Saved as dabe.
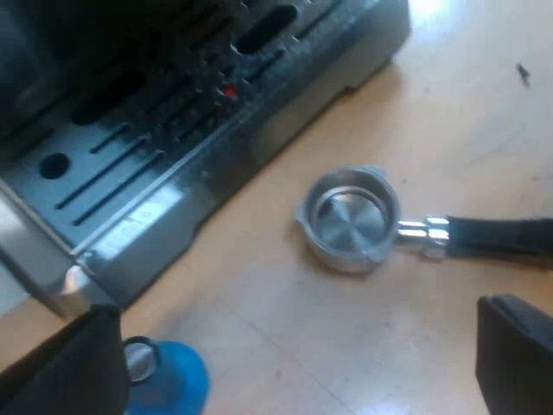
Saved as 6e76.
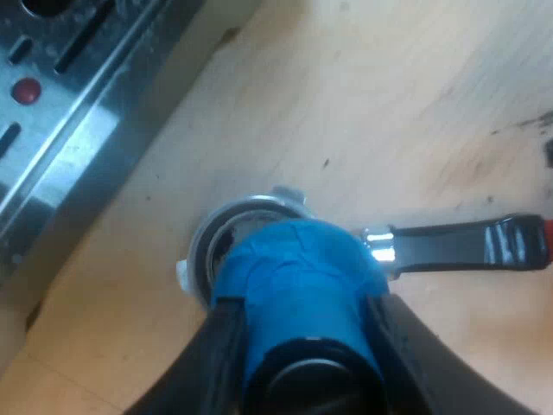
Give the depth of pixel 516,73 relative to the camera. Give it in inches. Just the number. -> 11.0
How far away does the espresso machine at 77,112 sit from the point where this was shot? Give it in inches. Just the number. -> 7.8
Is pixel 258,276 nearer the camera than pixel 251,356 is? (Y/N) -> N
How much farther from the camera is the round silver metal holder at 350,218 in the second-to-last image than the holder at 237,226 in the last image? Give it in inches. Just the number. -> 4.3
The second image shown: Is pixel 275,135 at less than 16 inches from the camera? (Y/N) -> Y
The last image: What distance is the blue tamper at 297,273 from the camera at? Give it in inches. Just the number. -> 4.6
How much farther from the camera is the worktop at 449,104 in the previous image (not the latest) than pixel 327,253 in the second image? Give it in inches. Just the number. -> 10.7
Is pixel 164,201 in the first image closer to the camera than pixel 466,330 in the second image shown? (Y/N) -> N
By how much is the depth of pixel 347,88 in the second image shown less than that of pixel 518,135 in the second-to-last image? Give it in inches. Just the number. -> 4.6
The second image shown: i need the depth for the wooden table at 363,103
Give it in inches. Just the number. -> 10.6
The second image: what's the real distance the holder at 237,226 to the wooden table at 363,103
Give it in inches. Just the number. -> 3.9
